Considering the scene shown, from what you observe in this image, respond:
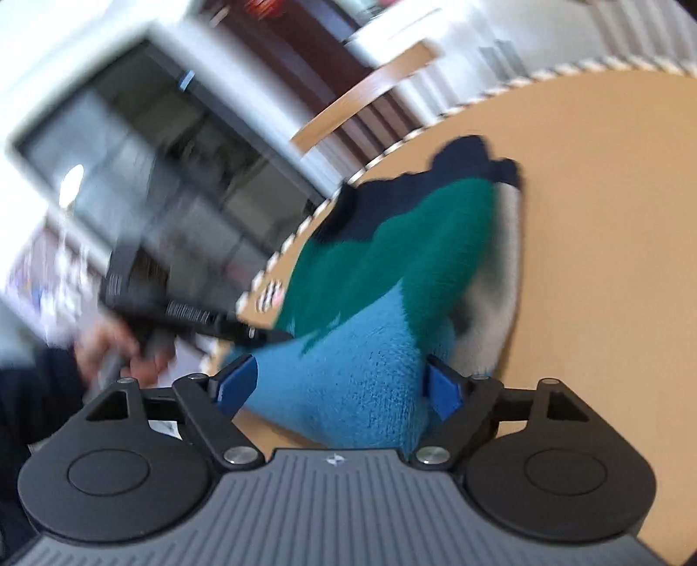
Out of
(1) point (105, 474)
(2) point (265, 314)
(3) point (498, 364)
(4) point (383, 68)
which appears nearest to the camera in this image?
(1) point (105, 474)

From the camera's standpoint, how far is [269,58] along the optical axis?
1.71 metres

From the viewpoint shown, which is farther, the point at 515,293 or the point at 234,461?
the point at 515,293

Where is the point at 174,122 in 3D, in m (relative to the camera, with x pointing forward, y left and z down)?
(2.994, 1.838, -1.841)

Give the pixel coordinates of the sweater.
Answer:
[384,278]

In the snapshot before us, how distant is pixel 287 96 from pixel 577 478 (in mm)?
2369

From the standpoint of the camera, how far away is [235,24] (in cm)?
152.1

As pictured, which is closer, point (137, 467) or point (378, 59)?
point (137, 467)

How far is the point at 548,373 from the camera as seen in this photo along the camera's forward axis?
5.38 inches

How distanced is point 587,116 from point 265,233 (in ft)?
11.57

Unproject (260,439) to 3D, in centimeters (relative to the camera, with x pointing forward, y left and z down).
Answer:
(26.1, 6.8, 13.7)

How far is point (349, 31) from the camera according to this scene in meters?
1.34

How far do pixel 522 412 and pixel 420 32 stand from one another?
117.3 cm

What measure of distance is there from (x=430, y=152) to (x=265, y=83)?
1.99 m

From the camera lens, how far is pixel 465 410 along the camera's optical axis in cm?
7.2

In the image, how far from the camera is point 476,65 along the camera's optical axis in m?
0.81

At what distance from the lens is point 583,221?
16.9cm

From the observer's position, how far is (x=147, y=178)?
7.639ft
